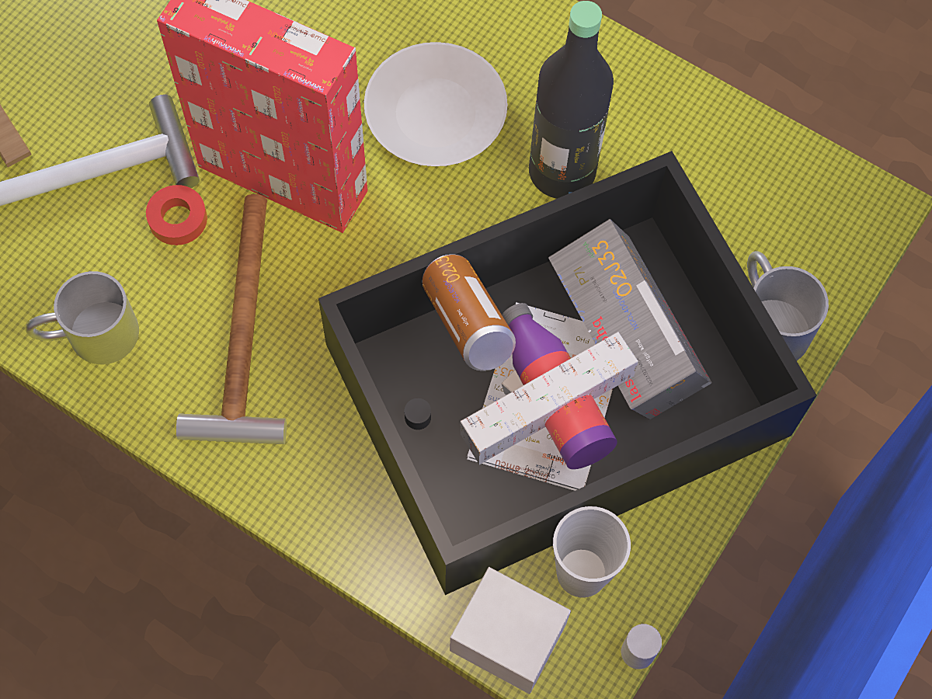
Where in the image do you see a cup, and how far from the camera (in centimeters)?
(589, 550), 159.3 centimeters

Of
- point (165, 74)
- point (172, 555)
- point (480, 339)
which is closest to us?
point (480, 339)

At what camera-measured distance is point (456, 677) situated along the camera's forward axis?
248.5cm

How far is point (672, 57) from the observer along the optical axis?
182.4 centimetres

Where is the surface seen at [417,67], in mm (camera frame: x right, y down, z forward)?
(-55, -322, 1800)

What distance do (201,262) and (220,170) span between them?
106 millimetres

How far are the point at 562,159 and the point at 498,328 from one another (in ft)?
0.870

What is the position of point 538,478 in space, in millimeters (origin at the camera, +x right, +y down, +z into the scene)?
(75, 132, 1623)

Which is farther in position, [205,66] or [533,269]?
[533,269]

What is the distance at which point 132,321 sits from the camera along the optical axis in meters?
1.646

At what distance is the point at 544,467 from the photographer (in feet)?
5.306

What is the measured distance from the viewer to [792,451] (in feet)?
8.654

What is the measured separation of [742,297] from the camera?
5.187 feet

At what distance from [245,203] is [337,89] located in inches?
10.69

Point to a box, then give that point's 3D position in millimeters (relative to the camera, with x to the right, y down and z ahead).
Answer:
(509, 630), at (41, 267, 1502)

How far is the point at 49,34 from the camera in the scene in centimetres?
182.1

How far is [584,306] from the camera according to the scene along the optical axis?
5.319ft

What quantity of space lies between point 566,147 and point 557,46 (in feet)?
0.753

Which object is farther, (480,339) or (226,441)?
(226,441)
